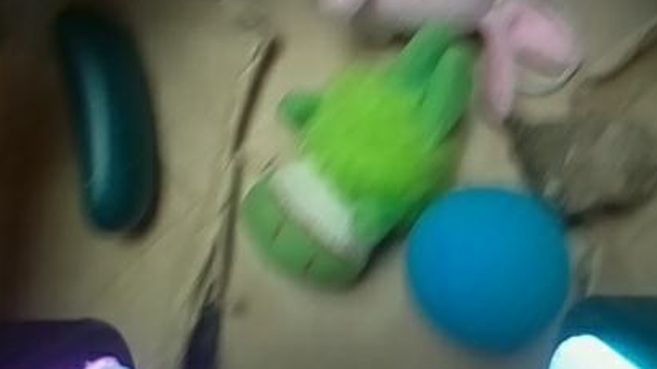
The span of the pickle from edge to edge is 2.5 cm.
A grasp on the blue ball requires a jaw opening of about 3.9 cm.
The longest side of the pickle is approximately 7.3 cm.
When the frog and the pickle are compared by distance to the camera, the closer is the frog.
